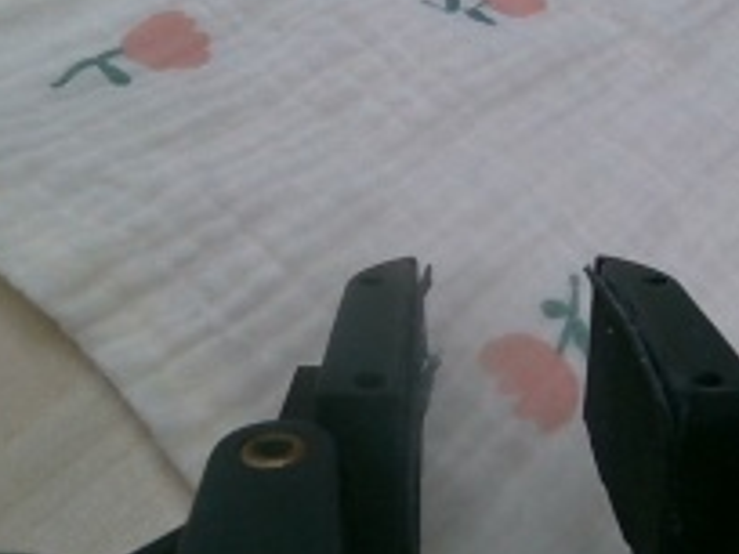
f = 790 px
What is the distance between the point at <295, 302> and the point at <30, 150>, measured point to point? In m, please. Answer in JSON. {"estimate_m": 0.054}
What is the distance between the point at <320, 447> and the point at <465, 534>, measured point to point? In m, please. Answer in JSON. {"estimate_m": 0.055}
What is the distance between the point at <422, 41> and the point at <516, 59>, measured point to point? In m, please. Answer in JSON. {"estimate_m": 0.021}
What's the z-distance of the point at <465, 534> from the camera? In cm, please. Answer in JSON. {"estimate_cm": 11.6}
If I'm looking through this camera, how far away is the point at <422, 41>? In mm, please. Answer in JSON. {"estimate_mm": 169}
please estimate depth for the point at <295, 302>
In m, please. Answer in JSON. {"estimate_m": 0.132}
